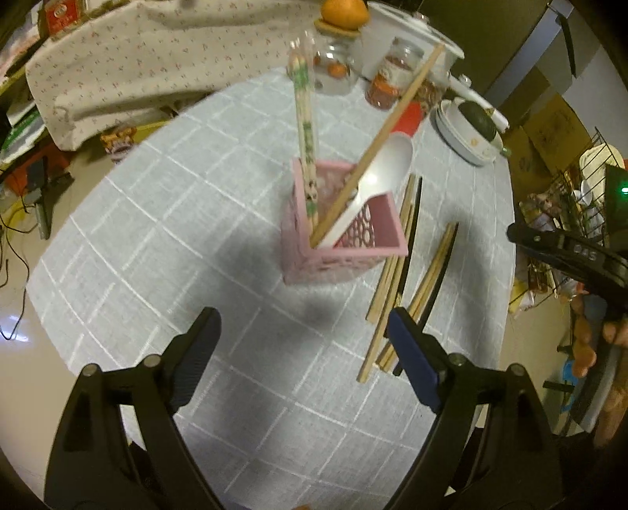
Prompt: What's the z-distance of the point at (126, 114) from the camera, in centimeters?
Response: ~39.0 cm

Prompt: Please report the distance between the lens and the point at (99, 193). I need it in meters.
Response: ~0.213 m

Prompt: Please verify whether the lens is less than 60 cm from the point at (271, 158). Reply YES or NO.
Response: YES

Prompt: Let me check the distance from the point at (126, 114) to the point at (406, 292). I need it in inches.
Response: ~26.1 in

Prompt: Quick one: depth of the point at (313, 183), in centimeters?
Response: ~17.1 cm

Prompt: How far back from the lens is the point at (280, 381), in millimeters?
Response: ~195 mm

